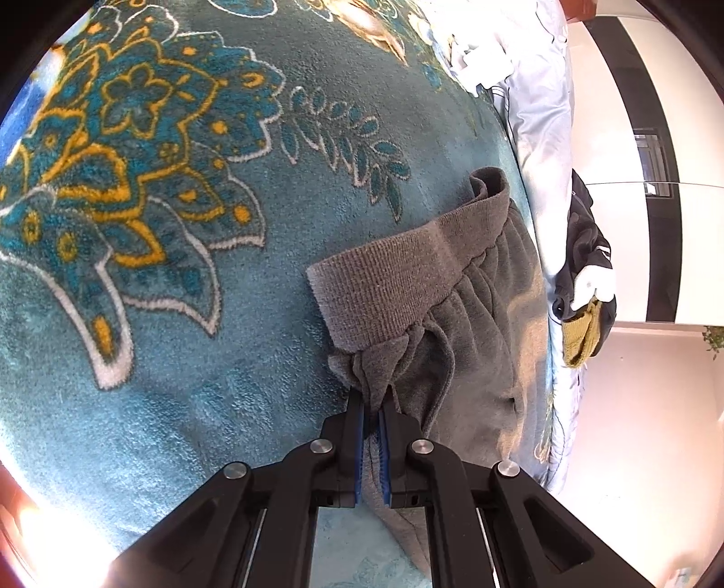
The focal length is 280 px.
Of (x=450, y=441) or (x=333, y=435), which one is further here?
(x=450, y=441)

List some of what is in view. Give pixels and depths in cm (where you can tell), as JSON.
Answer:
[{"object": "ribbed band", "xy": [385, 289]}, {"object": "teal floral blanket", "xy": [158, 316], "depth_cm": 7.4}, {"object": "grey garment", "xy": [452, 326], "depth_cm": 15.6}]

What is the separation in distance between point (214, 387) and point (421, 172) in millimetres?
190

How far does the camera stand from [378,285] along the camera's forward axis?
0.12 meters

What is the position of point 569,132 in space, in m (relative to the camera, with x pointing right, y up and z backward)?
(0.361, 0.328, -0.308)

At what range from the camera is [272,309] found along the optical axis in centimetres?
10.7

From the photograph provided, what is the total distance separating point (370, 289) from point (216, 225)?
0.07 m

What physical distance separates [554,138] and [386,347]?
478mm

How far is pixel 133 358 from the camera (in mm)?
67

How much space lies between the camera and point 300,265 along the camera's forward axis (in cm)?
11.6

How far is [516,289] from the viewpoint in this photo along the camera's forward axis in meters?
0.27

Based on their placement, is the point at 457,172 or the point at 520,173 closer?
the point at 457,172

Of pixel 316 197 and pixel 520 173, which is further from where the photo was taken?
pixel 520 173

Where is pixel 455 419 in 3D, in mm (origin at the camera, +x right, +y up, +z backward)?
(61, -70, -175)

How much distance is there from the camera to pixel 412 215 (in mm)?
174

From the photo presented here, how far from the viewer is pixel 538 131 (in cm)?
31.5

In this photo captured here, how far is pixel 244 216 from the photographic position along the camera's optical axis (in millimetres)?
96

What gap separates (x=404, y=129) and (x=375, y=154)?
5.3cm
